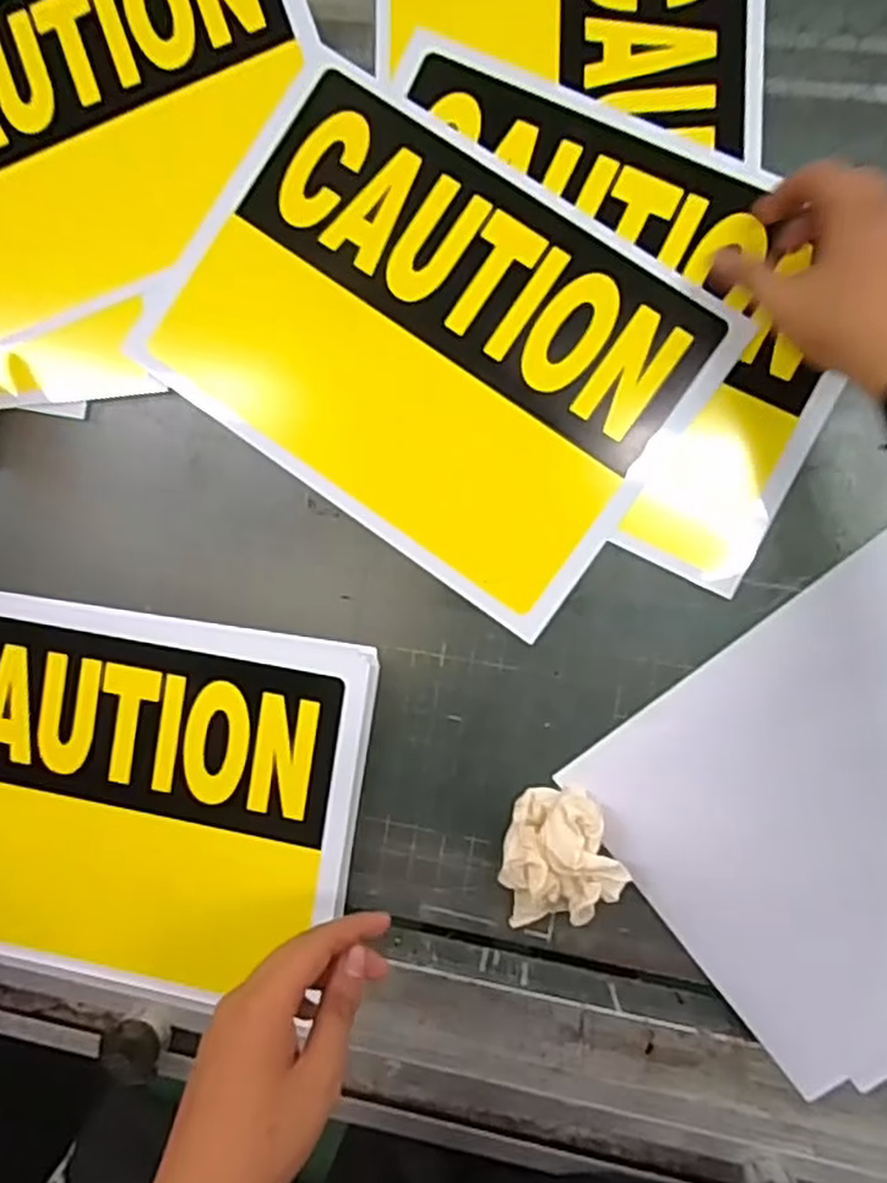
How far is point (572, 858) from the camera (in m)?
0.473
